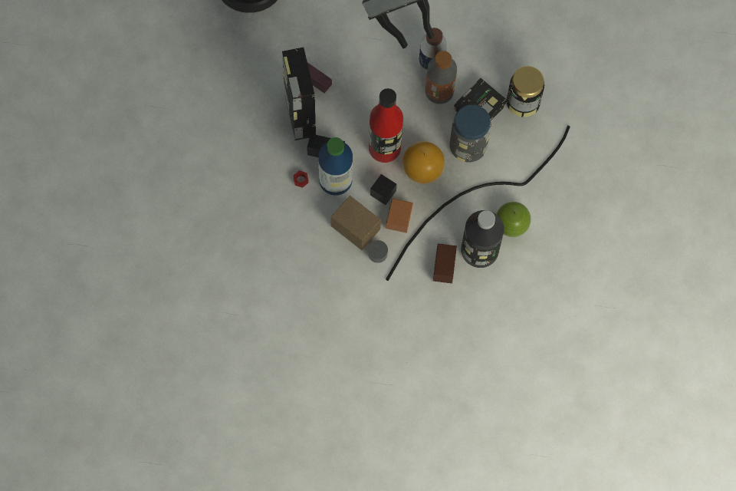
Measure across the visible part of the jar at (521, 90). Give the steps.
Physical size ≈ 6.2 cm
Edge pixels: (509, 87), (542, 95)
Size in pixels = sqrt((542 - 509)^2 + (95 - 87)^2) = 34 px
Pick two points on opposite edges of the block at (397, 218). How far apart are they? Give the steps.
Physical size ≈ 5.7 cm
Edge pixels: (395, 230), (402, 200)
Size in pixels = sqrt((402 - 395)^2 + (230 - 200)^2) = 31 px
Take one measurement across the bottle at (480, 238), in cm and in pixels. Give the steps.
Physical size ≈ 6.7 cm
Edge pixels: (463, 235), (501, 242)
Size in pixels = sqrt((501 - 463)^2 + (242 - 235)^2) = 39 px
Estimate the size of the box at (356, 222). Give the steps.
Physical size ≈ 8.1 cm
Edge pixels: (338, 208), (373, 236)
Size in pixels = sqrt((373 - 338)^2 + (236 - 208)^2) = 45 px
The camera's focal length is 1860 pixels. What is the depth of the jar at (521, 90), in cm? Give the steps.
Distance from the camera = focal length * physical size / size in pixels = 1860 * 6.2 / 34 = 339.2 cm
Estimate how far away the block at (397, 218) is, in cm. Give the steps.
Distance from the camera = focal length * physical size / size in pixels = 1860 * 5.7 / 31 = 342.0 cm
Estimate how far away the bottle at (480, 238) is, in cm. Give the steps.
Distance from the camera = focal length * physical size / size in pixels = 1860 * 6.7 / 39 = 319.5 cm
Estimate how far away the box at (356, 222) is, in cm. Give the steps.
Distance from the camera = focal length * physical size / size in pixels = 1860 * 8.1 / 45 = 334.8 cm
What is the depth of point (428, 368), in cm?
330.6
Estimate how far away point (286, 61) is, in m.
3.295
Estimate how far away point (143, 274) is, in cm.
335.8
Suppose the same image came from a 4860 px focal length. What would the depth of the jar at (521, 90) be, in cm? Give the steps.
Distance from the camera = focal length * physical size / size in pixels = 4860 * 6.2 / 34 = 886.2 cm
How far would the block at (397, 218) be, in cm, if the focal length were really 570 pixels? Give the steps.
Distance from the camera = focal length * physical size / size in pixels = 570 * 5.7 / 31 = 104.8 cm
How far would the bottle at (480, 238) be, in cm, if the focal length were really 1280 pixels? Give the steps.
Distance from the camera = focal length * physical size / size in pixels = 1280 * 6.7 / 39 = 219.9 cm
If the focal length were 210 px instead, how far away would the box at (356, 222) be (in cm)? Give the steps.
Distance from the camera = focal length * physical size / size in pixels = 210 * 8.1 / 45 = 37.8 cm
